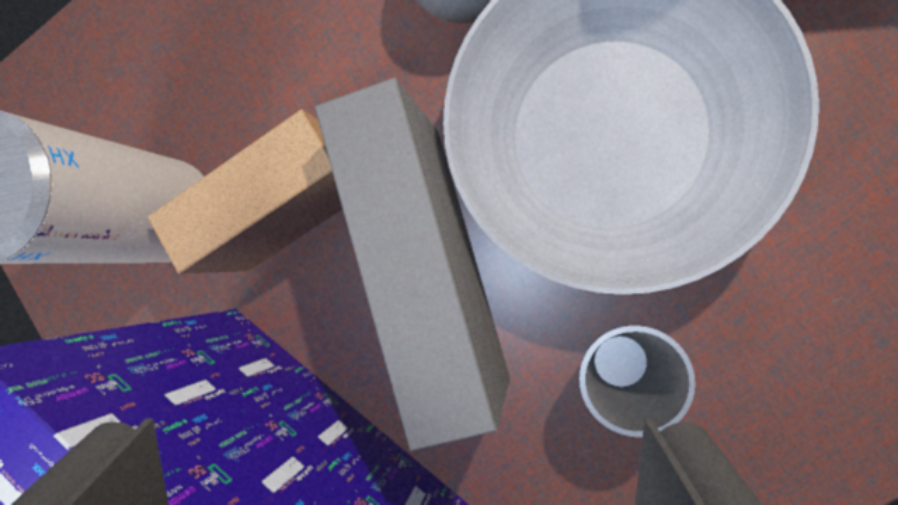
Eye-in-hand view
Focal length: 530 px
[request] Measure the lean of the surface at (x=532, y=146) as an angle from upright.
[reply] ~90 deg
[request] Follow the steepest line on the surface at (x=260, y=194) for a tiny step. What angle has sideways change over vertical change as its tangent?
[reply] ~90 deg
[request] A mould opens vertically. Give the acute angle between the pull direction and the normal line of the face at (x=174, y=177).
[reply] ~90 deg
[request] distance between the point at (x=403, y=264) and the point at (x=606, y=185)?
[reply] ~0.14m
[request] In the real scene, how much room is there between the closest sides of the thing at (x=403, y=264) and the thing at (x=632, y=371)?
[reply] ~0.04m
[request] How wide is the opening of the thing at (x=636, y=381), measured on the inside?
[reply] ~0.05m
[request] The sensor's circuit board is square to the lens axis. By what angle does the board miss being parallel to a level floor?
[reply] ~10 deg
